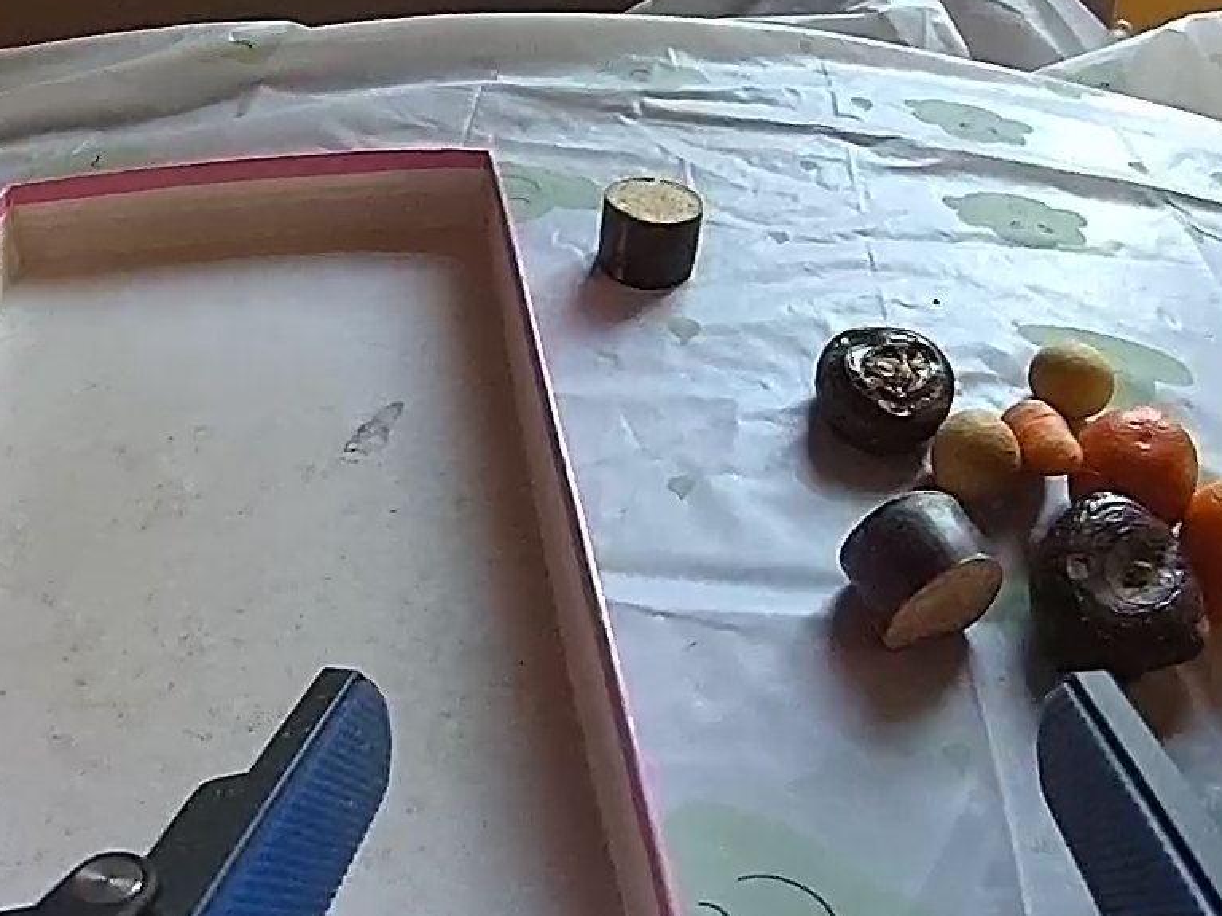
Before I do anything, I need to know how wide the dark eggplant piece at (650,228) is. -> 1.3 inches
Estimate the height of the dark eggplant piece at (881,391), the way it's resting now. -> 0.7 inches
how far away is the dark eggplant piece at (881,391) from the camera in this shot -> 11.0 inches
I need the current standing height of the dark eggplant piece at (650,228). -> 0.9 inches
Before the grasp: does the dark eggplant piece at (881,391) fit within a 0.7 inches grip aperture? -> nope
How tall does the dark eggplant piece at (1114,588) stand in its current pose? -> 1.1 inches
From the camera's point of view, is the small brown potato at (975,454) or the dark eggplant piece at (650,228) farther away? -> the dark eggplant piece
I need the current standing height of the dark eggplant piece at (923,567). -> 1.0 inches
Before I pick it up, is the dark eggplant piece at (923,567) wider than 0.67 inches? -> yep
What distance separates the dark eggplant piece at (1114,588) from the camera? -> 8.9 inches
